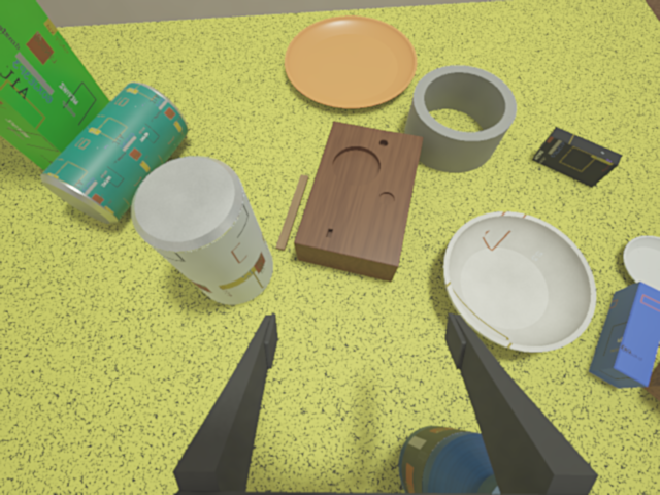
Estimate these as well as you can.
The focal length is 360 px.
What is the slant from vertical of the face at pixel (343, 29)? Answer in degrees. 69
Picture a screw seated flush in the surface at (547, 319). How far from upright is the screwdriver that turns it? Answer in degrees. 39
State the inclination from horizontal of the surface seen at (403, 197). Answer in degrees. 0
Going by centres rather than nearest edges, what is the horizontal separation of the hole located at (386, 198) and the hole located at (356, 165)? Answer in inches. 1.7
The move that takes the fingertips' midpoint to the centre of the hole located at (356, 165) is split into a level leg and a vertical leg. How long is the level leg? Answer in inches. 6.5
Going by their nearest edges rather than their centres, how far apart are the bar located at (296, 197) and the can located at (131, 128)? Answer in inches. 4.8
